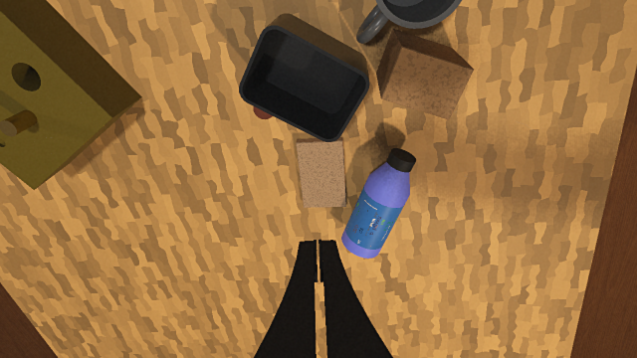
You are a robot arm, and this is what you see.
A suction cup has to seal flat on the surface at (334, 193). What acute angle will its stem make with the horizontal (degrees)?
90

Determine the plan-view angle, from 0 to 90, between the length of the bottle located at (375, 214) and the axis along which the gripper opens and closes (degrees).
71

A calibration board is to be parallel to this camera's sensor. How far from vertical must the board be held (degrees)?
59

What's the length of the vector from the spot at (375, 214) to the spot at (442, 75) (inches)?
7.0

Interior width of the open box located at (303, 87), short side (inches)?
2.8

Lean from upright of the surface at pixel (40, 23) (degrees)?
0

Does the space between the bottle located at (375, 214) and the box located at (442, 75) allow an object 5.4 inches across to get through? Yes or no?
no

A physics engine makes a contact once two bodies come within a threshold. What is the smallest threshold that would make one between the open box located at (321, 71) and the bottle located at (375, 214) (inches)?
2.6

